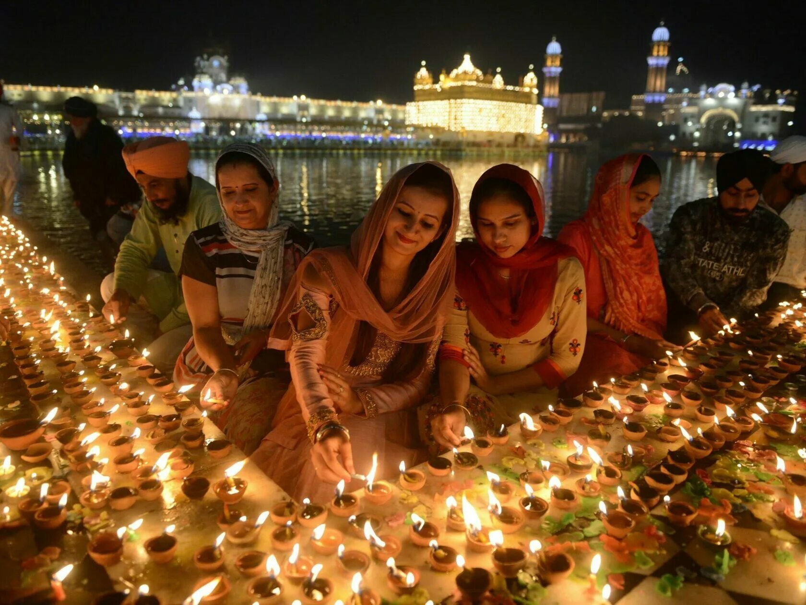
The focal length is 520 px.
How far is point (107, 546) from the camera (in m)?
1.325
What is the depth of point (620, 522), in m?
1.457
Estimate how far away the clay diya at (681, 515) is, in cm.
154.3
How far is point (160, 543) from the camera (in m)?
1.342
